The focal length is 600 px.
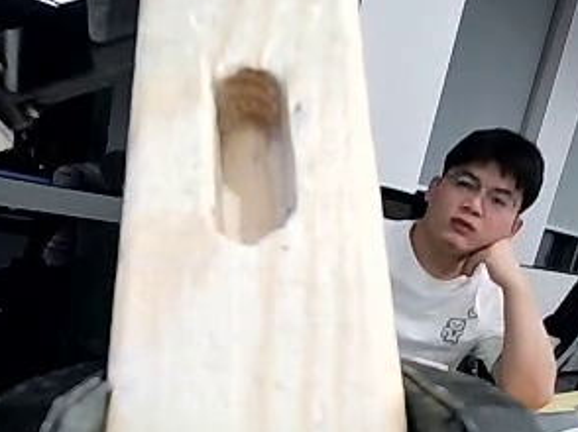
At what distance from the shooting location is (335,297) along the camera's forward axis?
83 mm

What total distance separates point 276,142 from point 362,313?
0.035 metres

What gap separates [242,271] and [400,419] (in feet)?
0.098

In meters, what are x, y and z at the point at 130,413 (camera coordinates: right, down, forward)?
(-0.020, 0.025, 0.073)

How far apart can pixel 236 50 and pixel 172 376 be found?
0.055 metres

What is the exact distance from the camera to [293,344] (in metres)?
0.079

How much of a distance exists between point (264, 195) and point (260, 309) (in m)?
0.022

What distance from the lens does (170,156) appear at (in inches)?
3.73

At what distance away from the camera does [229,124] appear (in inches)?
4.06

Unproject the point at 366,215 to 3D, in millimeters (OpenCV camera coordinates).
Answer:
(11, 0, 91)

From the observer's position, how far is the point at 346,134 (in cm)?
9.7

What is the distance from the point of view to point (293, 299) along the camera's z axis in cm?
8.3

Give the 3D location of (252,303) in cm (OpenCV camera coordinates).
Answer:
(-0.5, 1.2, 8.3)

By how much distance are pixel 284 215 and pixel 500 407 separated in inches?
1.67

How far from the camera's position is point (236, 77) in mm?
102

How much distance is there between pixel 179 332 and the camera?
0.079 m

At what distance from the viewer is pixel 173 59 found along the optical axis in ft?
0.342
